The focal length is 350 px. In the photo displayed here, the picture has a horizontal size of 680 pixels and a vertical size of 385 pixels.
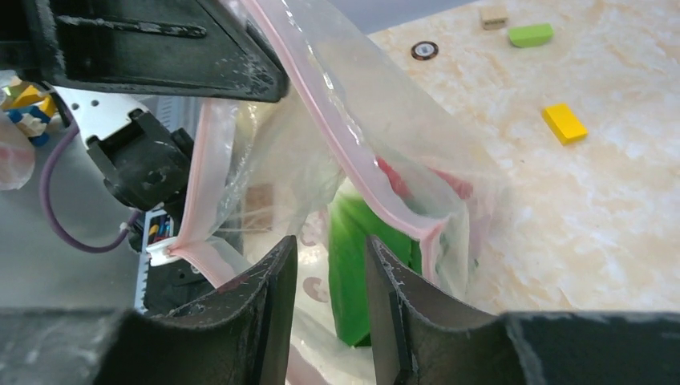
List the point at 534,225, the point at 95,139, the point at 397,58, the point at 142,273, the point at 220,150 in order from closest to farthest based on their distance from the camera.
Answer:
1. the point at 220,150
2. the point at 95,139
3. the point at 534,225
4. the point at 142,273
5. the point at 397,58

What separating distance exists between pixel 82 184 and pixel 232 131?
0.492 meters

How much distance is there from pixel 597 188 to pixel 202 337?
0.426 m

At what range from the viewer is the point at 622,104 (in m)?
0.402

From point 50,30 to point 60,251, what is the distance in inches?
17.82

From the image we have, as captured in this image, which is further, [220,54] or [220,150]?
[220,150]

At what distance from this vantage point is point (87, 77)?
0.425 ft

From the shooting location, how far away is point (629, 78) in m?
0.418

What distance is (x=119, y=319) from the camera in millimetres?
33

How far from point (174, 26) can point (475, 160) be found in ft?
1.158

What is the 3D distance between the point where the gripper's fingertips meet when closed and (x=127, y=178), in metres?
0.252

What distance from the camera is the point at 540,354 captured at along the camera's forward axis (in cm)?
3.1

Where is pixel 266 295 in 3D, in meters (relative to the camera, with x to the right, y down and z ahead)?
(-0.018, 0.025, 0.086)

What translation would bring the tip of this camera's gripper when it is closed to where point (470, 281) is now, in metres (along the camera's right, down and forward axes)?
(0.131, 0.064, 0.189)

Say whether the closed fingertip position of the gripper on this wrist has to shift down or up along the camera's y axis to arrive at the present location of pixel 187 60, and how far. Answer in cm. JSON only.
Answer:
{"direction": "up", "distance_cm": 7.2}

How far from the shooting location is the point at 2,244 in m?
0.482

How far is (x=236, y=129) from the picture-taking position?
0.523 ft

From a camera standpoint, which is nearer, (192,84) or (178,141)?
(192,84)

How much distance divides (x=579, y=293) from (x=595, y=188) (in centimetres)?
11.7

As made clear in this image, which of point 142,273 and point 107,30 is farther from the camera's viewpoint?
point 142,273

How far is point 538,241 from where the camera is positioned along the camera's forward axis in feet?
1.127

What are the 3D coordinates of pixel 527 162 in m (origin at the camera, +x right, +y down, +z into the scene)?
(0.211, -0.037, 0.389)

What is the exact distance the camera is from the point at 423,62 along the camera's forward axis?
1.638ft

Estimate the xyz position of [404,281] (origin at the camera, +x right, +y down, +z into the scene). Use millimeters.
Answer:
(17, 23, 93)

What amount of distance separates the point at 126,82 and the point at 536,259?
358 millimetres

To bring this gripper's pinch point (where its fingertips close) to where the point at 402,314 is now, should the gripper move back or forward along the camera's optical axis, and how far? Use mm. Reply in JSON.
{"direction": "back", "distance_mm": 74}

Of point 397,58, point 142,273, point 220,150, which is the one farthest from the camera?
point 397,58
